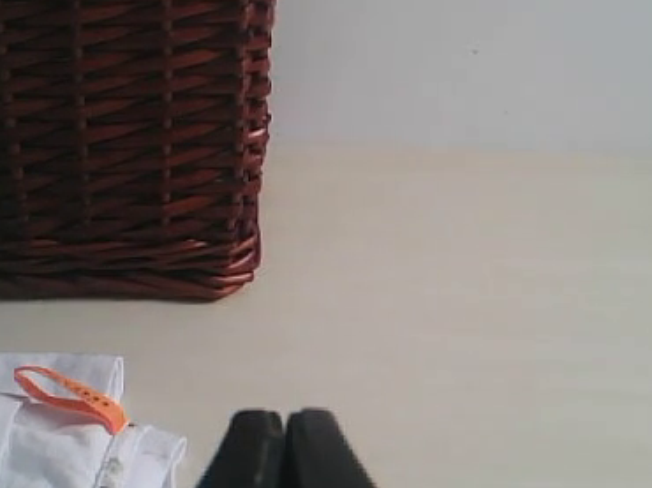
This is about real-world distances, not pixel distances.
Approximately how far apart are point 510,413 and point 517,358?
0.044 metres

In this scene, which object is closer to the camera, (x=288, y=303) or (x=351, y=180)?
(x=288, y=303)

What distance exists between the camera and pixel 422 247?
553mm

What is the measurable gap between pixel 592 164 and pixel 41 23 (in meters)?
0.433

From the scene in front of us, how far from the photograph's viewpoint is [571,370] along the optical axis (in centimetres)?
45.4

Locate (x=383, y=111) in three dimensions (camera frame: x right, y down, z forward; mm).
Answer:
(44, -103, 679)

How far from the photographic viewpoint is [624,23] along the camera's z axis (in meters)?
0.639

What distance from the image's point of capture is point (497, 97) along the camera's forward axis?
0.671 meters

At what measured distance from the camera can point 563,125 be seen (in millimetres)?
684

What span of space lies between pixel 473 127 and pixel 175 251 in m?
0.303

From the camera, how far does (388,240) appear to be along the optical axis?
1.828ft

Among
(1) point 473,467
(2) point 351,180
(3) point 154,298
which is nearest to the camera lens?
(1) point 473,467

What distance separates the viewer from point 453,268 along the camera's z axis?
532 millimetres

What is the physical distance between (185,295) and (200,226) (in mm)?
43

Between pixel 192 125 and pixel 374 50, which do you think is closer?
pixel 192 125

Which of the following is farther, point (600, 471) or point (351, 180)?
point (351, 180)

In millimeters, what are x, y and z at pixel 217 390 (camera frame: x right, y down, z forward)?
(-53, 72, 423)

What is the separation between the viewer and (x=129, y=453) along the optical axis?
0.383 metres

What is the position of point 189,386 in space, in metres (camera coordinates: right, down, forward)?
(-0.067, 0.070, 0.424)

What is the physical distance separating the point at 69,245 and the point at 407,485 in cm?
22.4

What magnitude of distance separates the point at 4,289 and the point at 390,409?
22.9 centimetres

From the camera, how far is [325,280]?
20.19 inches

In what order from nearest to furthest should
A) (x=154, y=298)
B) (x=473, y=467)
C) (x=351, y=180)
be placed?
(x=473, y=467)
(x=154, y=298)
(x=351, y=180)
